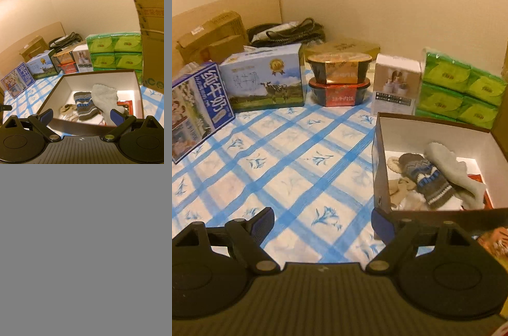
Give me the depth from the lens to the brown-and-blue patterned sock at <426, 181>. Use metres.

about 0.395 m

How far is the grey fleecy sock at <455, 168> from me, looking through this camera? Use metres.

about 0.407 m

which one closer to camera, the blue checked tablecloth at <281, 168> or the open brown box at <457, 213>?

the open brown box

